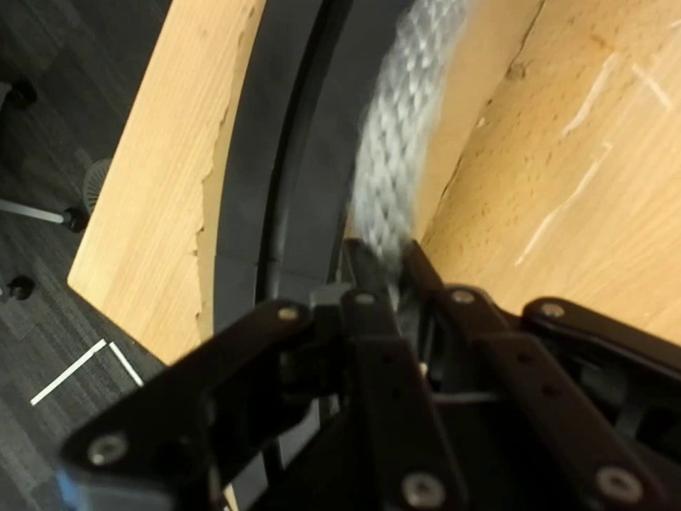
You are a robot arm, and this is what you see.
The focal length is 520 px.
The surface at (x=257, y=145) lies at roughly 0.253 m from the camera.
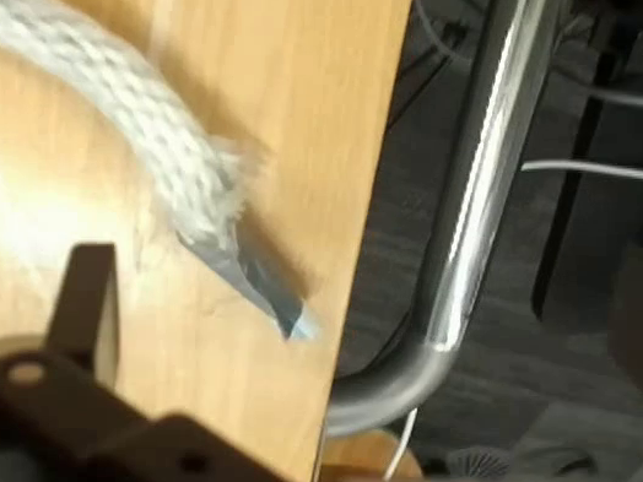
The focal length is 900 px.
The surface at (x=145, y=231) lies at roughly 0.270 m from the camera.
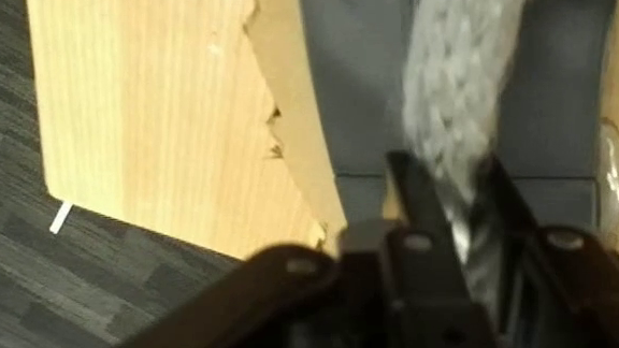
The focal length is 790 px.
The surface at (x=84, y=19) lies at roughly 0.292 m from the camera.
